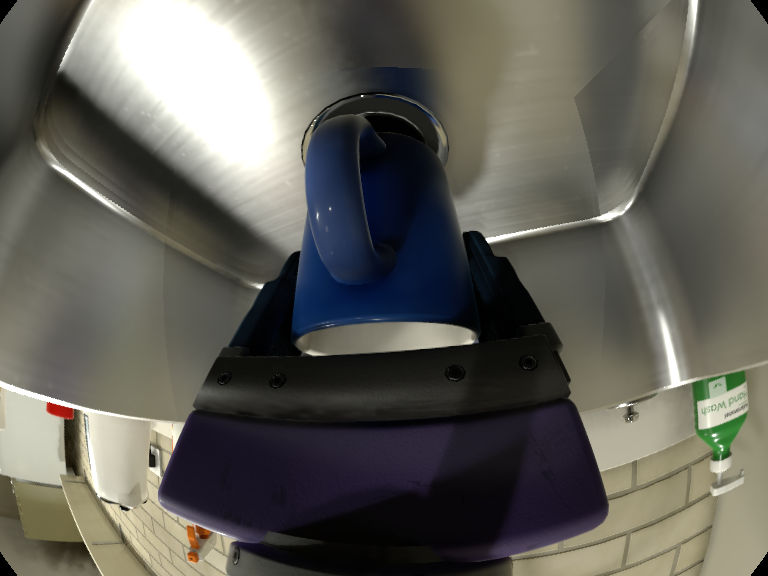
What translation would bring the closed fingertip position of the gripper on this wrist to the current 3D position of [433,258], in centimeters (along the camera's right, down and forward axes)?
(1.5, 0.4, -6.0)

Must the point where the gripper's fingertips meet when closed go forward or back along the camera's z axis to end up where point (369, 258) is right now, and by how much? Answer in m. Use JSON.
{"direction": "back", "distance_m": 0.082}

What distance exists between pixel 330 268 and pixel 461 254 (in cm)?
5.6

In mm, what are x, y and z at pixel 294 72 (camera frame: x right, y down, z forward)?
(-43, -104, 103)

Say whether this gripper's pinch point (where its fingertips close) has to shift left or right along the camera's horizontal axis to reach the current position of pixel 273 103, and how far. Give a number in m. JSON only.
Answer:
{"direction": "left", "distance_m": 0.060}

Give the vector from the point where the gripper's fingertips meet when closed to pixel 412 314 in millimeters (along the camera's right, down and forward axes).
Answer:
(7, 22, -71)

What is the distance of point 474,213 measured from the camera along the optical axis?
215 millimetres

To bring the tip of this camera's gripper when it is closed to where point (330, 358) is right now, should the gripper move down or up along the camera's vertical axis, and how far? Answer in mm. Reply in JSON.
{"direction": "down", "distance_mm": 32}

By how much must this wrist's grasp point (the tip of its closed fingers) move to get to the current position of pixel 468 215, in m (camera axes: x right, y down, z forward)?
(0.068, -0.045, 0.065)

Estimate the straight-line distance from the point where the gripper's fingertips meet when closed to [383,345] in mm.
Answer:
46

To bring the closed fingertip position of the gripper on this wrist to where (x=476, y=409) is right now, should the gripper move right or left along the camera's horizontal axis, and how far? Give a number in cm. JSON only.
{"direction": "right", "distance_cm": 1.7}

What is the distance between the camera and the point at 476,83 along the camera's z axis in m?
0.112

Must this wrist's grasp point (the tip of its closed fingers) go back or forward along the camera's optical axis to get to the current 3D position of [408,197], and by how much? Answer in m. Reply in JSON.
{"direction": "back", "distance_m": 0.051}

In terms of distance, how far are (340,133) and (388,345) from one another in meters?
0.115

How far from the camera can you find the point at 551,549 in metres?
0.201

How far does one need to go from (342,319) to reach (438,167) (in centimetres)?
8.9

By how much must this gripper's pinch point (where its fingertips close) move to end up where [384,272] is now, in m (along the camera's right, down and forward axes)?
(-0.001, 0.010, -0.070)

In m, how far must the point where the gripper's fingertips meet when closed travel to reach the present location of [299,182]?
0.086

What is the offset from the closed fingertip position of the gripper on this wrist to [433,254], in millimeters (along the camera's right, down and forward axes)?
(15, 3, -59)

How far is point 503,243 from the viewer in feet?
0.813
